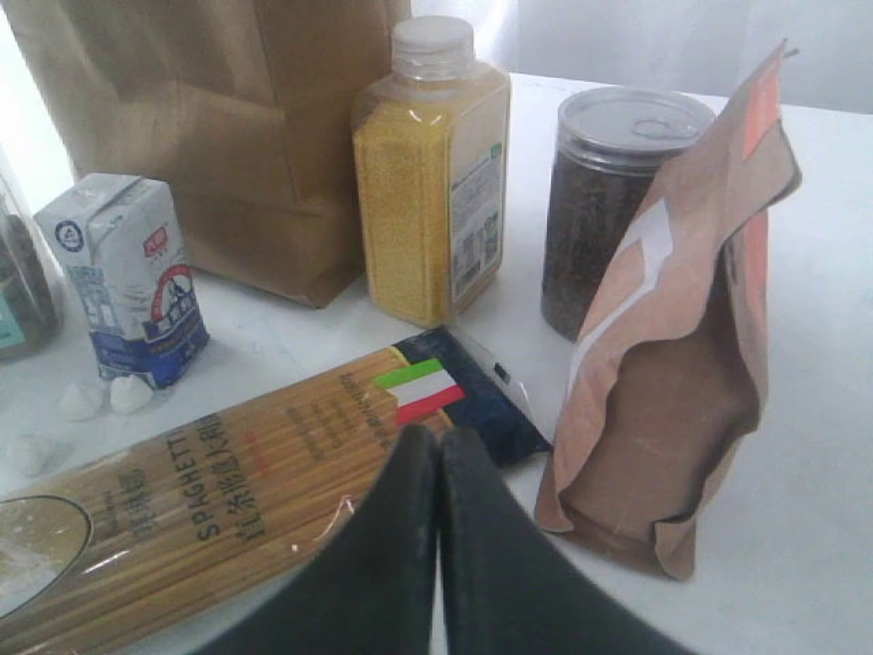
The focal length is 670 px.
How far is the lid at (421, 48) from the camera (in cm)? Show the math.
Real size ~ 4.0 cm
Opposite edges: (392, 48), (472, 48)
Size in the image = 472 - 392 = 80 px
Depth = focal length * real size / size in the image = 670 * 4.0 / 80 = 33.5 cm
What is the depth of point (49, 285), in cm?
37.3
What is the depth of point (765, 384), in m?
0.211
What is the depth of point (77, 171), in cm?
43.7
